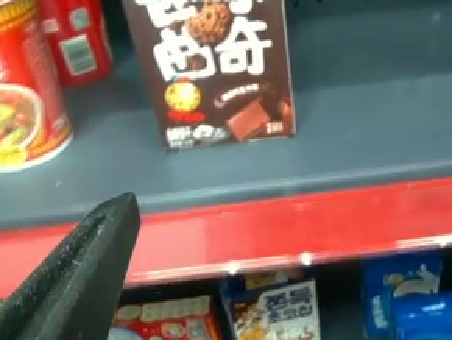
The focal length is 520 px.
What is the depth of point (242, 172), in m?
0.324
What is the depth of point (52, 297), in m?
0.093
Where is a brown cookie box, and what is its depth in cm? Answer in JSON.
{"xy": [204, 11], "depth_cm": 29.2}
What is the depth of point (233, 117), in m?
0.336
